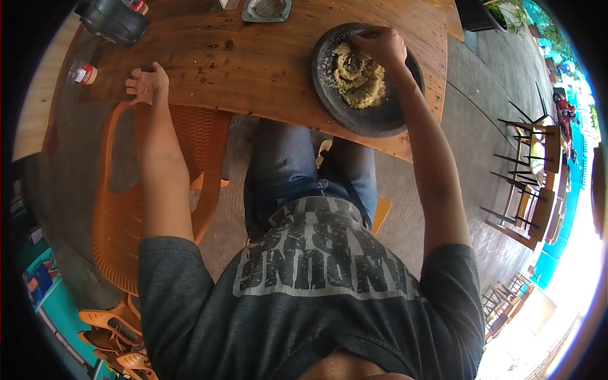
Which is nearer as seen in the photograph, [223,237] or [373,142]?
[373,142]

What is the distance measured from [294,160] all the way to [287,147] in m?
0.040

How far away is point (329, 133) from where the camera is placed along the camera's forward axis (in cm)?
39.1

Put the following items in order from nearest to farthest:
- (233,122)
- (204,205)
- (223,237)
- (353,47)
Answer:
1. (353,47)
2. (204,205)
3. (233,122)
4. (223,237)

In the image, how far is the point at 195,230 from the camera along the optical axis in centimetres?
47.6

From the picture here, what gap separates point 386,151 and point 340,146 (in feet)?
0.530

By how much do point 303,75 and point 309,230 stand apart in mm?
306

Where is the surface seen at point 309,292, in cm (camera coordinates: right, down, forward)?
(0.2, 10.2, 17.9)

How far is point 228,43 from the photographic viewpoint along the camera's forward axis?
0.988 feet

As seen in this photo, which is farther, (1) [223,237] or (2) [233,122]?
(1) [223,237]

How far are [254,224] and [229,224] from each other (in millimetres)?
651

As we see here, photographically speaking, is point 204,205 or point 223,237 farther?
point 223,237

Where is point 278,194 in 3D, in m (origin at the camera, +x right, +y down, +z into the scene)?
(-0.069, 0.009, 0.446)

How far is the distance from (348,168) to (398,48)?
0.332 m

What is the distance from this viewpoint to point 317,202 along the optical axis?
397 millimetres

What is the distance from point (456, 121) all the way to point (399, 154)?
3.510 feet

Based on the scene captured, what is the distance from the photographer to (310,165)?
1.591ft

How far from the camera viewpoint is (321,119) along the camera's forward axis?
379mm

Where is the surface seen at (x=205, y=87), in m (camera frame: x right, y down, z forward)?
(-0.214, -0.216, 0.321)

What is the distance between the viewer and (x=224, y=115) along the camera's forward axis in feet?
1.520

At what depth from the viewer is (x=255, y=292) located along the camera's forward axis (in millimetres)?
165

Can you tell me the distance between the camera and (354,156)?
0.516 metres

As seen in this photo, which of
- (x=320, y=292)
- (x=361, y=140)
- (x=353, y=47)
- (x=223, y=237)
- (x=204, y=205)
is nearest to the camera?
(x=320, y=292)
